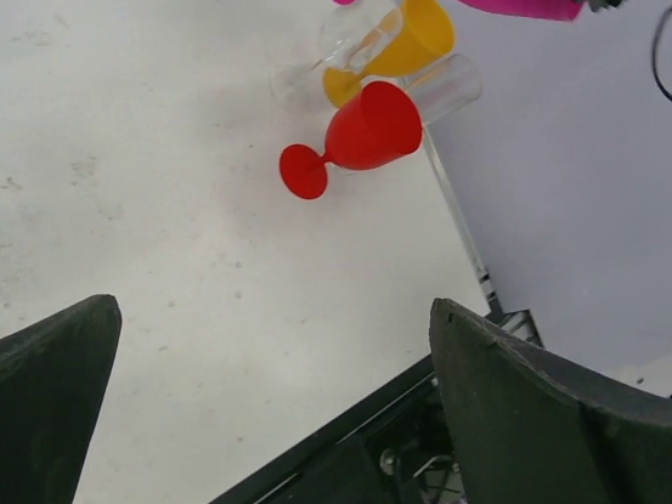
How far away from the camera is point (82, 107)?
0.512 meters

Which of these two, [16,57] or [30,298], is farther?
[16,57]

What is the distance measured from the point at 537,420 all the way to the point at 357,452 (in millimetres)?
575

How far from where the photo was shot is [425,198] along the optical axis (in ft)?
2.670

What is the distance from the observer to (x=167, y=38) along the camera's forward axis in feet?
1.947

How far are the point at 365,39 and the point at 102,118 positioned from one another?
289 millimetres

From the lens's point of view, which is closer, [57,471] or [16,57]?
[57,471]

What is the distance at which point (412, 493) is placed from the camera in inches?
25.95

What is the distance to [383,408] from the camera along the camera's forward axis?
667 millimetres

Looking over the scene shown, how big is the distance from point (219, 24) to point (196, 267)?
0.316m

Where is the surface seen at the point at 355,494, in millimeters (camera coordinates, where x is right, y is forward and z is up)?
(21, 607, -279)

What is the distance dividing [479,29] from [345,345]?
51.9 centimetres

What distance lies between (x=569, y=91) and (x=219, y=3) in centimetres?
48.8

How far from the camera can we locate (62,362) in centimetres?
10.9

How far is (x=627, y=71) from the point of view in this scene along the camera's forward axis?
69.4 centimetres

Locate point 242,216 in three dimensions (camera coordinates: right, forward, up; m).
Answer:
(-0.109, 0.603, 0.041)

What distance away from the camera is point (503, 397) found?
0.099 metres

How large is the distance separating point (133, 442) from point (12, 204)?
0.804ft

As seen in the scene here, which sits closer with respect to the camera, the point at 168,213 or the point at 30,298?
the point at 30,298

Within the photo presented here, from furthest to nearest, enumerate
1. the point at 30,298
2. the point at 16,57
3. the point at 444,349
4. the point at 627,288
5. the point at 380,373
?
the point at 627,288 > the point at 380,373 > the point at 16,57 > the point at 30,298 > the point at 444,349

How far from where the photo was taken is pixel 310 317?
629 mm

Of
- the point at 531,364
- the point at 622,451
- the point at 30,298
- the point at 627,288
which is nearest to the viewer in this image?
the point at 622,451

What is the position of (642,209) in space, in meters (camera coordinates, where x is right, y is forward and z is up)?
(0.404, 0.728, 0.056)
